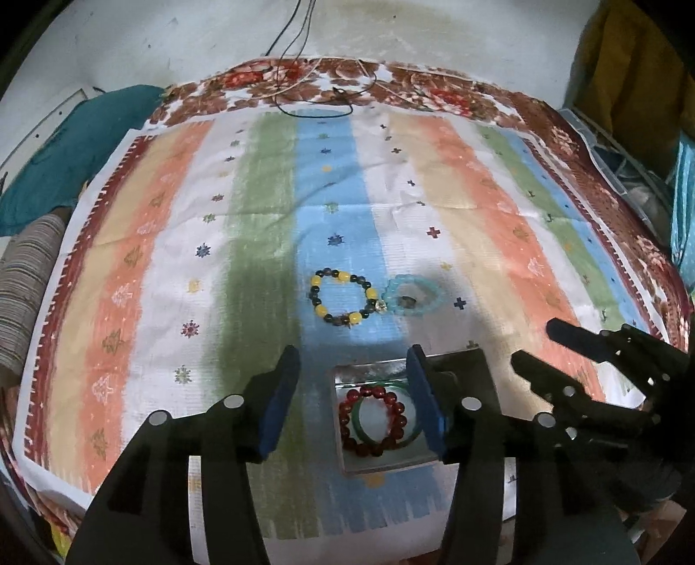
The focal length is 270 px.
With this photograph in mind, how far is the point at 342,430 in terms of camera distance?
22.8 cm

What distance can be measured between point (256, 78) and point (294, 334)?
0.847 m

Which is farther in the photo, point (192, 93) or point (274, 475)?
point (192, 93)

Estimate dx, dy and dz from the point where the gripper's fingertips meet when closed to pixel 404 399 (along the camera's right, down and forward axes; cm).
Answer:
(5.3, 7.9, 12.1)

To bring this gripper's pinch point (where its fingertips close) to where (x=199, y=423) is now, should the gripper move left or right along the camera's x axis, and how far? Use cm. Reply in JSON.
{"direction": "left", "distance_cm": 5.0}

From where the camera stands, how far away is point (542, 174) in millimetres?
573

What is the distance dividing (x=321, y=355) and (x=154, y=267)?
0.872ft

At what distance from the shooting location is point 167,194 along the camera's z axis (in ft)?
1.244

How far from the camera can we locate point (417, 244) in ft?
1.189

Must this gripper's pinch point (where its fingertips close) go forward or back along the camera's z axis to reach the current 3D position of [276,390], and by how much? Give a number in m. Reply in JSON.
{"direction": "back", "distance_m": 0.043}

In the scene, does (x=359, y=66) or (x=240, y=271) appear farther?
(x=359, y=66)

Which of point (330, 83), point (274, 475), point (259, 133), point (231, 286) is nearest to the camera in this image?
point (274, 475)

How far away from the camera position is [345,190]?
0.407 meters

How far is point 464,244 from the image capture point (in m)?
0.372

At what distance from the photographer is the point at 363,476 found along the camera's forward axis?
204mm

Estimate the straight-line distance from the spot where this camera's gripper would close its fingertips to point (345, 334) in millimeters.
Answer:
159

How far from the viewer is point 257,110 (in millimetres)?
560

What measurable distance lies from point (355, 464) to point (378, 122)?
0.659 meters

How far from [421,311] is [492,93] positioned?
1.008 meters

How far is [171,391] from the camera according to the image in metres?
0.222

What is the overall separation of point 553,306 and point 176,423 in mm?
463

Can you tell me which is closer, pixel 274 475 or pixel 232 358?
pixel 274 475

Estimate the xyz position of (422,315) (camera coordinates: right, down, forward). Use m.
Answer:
(0.083, 0.034, 0.310)

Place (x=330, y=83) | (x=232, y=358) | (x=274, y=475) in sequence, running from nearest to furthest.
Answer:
(x=274, y=475) → (x=232, y=358) → (x=330, y=83)

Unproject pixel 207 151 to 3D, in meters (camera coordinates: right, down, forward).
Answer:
(-0.303, -0.284, 0.450)

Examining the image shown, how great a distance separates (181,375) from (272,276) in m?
0.161

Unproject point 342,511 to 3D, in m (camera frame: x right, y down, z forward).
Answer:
(-0.009, 0.204, 0.180)
